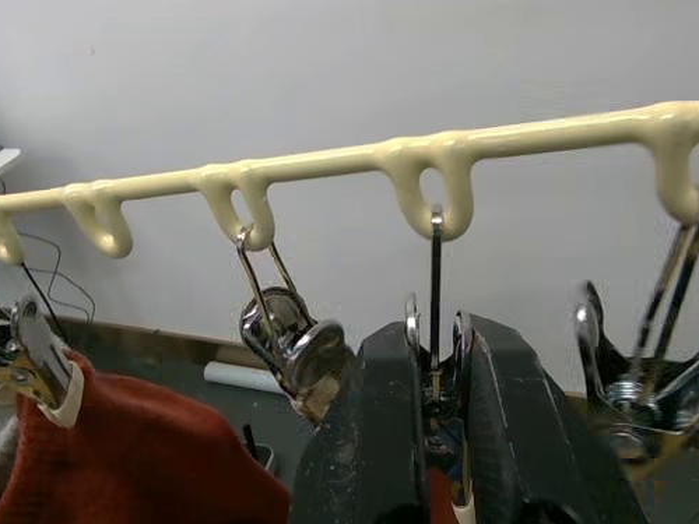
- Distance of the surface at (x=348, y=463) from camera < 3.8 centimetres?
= no
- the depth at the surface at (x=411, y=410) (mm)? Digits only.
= 70
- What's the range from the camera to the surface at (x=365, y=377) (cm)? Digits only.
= 7.6
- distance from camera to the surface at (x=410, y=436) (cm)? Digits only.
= 6.6
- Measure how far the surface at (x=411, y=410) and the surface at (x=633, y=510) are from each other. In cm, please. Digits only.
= 2.8
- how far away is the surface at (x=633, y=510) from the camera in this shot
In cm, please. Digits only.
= 5.9
